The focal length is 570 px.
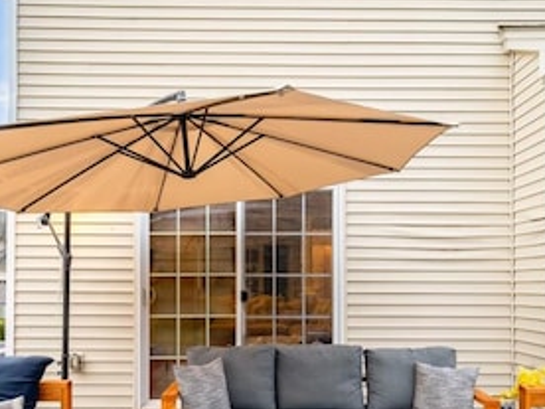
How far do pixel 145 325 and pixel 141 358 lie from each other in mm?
293

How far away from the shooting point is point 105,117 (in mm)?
2393

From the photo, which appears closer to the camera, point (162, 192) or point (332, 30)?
point (162, 192)

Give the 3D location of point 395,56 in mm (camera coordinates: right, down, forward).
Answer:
(1084, -1270, 5238)

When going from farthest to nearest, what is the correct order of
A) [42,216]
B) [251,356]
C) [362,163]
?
[42,216] > [251,356] > [362,163]

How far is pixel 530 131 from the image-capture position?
474cm

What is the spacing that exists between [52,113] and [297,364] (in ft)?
9.99

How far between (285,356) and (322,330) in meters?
1.02

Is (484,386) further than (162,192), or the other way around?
(484,386)

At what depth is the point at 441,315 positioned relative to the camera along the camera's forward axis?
4933 mm

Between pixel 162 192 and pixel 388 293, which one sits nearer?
pixel 162 192

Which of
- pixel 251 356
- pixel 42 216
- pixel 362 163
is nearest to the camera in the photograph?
pixel 362 163

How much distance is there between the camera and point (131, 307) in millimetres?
4895

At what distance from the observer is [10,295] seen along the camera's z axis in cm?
484

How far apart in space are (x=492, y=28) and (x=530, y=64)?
0.64m

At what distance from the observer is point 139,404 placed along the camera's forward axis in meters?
4.77

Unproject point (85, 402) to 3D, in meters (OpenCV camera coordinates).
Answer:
(-1.63, 1.73, 4.76)

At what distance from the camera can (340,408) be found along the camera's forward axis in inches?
151

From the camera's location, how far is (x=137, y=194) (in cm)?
373

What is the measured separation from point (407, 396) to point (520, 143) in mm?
2436

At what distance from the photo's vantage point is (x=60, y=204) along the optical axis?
3686 mm

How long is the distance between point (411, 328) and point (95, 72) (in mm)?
3565

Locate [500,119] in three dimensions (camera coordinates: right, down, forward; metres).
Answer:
(2.01, -0.72, 5.17)
